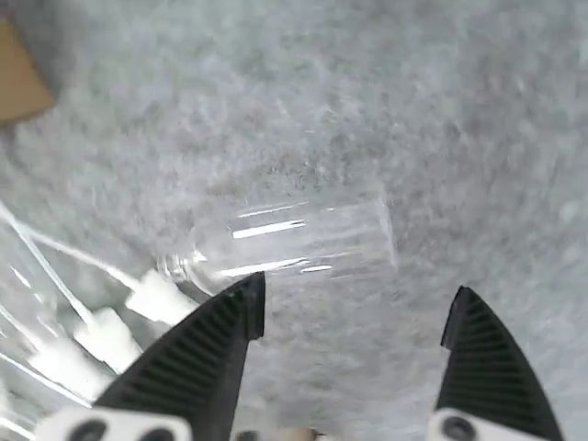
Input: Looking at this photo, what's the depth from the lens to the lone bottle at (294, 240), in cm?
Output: That's 21.9 centimetres.
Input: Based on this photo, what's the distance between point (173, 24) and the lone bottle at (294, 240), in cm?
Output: I get 11.5 centimetres.
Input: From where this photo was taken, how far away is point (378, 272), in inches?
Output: 8.9 inches from the camera.
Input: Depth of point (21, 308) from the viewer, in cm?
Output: The camera is 24.4 centimetres from point (21, 308).
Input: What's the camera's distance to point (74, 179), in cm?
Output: About 21.0 centimetres.
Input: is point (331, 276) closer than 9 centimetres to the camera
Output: no
